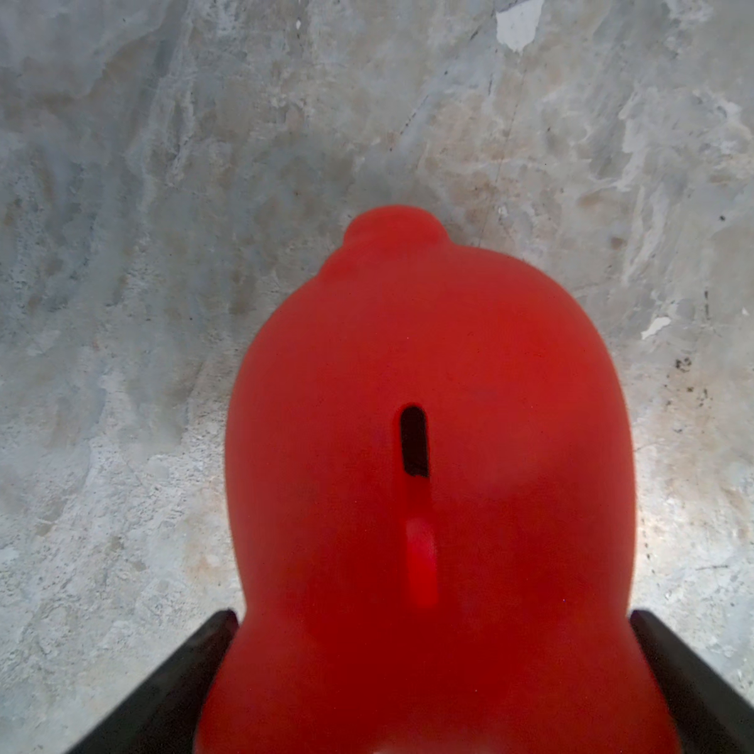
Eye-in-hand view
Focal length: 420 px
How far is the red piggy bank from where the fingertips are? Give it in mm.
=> Roughly 47 mm.
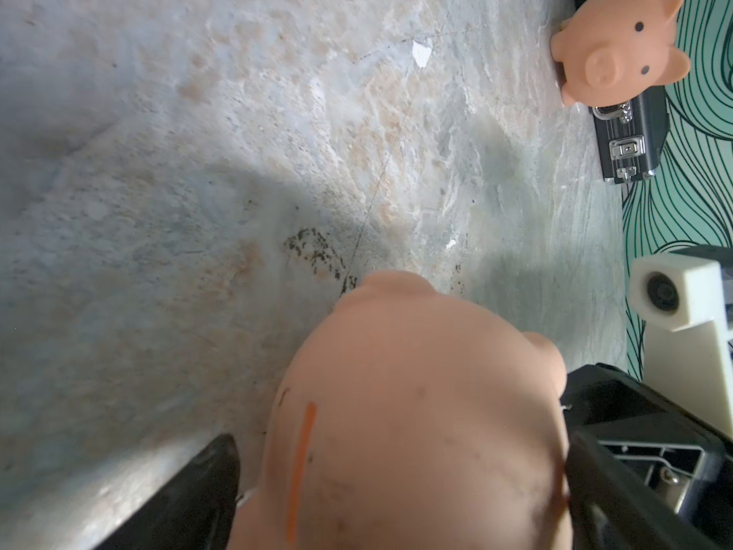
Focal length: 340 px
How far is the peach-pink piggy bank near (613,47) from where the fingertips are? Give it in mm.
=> Roughly 393 mm.
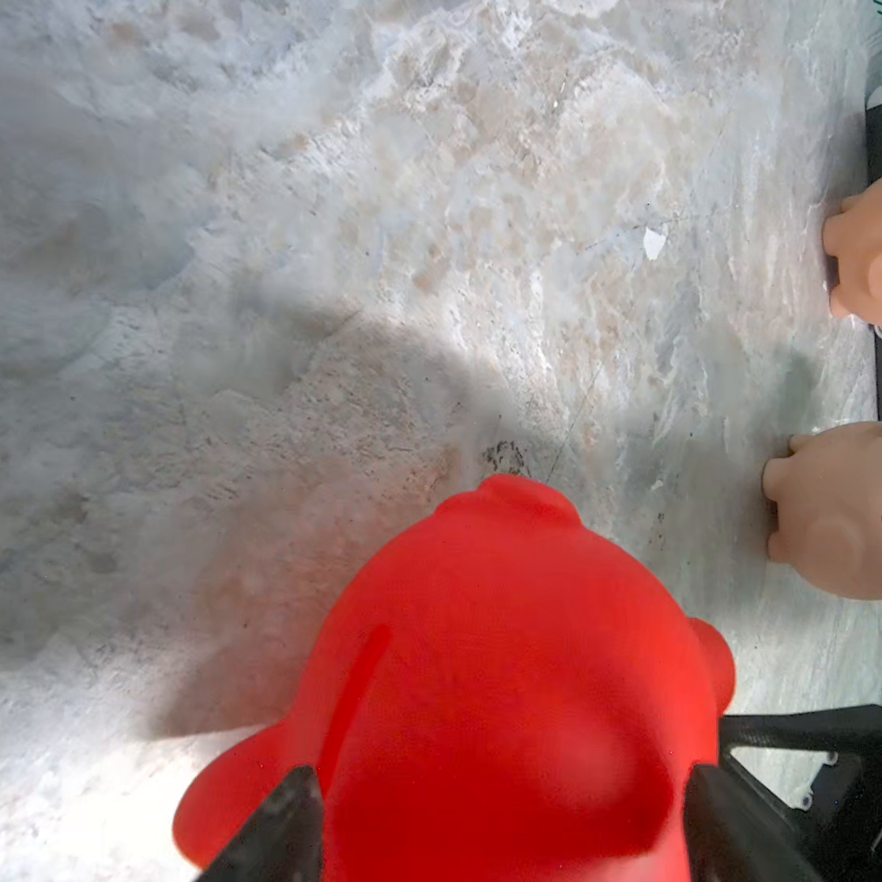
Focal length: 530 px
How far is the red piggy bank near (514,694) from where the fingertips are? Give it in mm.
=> Roughly 17 mm.
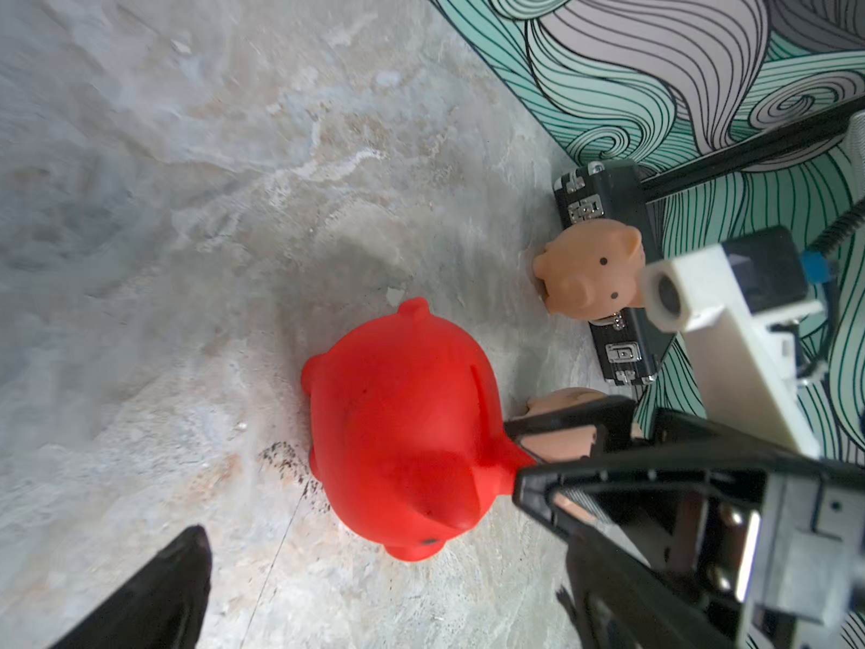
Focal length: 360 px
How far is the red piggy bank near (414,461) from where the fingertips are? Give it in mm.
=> Roughly 64 mm.
